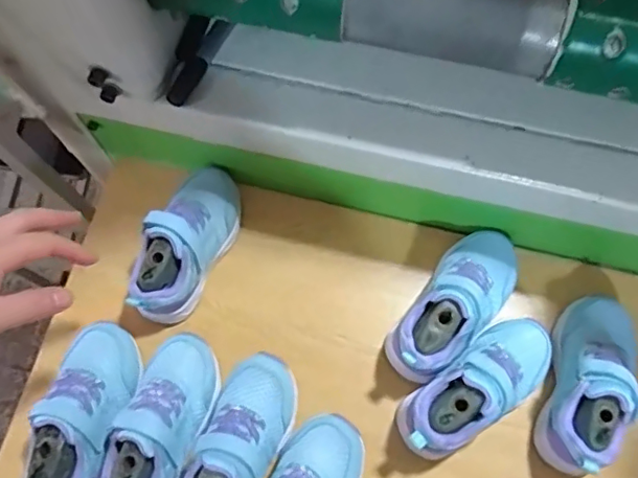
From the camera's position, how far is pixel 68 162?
0.757 m

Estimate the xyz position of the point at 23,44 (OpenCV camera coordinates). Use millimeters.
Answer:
(-224, -148, 446)

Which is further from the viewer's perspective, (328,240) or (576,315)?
(328,240)

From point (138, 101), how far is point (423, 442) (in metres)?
0.360

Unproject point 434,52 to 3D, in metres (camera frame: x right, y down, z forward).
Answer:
(0.079, -0.127, 0.401)

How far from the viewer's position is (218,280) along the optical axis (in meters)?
0.568

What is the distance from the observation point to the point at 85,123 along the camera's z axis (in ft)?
1.813

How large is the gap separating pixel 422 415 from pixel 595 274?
0.777 ft

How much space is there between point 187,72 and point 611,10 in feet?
1.040

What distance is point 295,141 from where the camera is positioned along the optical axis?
492 millimetres

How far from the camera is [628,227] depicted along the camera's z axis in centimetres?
47.5

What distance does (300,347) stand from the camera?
55.3 centimetres

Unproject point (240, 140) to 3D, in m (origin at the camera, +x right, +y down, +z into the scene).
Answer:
(-0.068, -0.085, 0.509)

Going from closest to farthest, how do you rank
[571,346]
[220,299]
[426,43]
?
[426,43]
[571,346]
[220,299]

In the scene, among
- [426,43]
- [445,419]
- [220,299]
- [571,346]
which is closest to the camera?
[426,43]

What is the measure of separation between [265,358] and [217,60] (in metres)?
0.260

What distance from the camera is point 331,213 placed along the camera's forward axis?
1.963 feet

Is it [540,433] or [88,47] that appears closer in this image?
[88,47]

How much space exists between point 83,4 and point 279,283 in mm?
295

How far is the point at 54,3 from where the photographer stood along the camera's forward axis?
0.391 m

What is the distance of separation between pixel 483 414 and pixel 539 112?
0.826 ft

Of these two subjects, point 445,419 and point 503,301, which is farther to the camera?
point 503,301

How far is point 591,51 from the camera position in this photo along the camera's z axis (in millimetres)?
374
